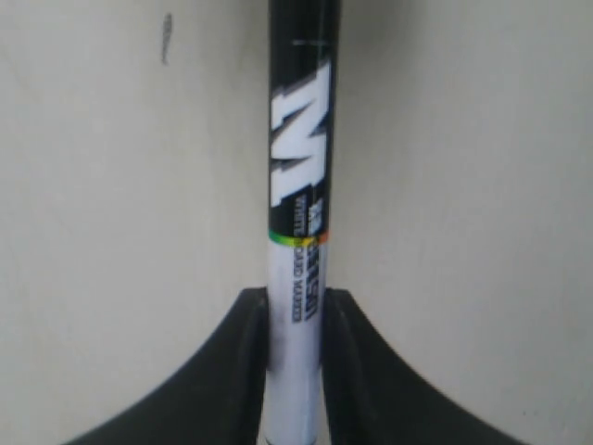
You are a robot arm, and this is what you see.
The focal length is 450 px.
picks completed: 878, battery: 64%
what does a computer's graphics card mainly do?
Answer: it mainly renders the images and video that get shown on the screen.
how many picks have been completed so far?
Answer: 878 picks have been completed.
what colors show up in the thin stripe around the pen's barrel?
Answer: the thin stripe runs from green and yellow into orange-red.
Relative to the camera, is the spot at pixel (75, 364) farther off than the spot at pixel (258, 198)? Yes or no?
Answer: Yes.
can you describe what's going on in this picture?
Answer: a whiteboard marker with a black and white barrel runs vertically down the middle of the view, with two dark gripper fingertips on either side of its lower part. behind it is a plain, pale grayish surface with a small dark mark near the top left.
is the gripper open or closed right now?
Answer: it looks closed, with the two dark fingertips right up against the sides of the pen.
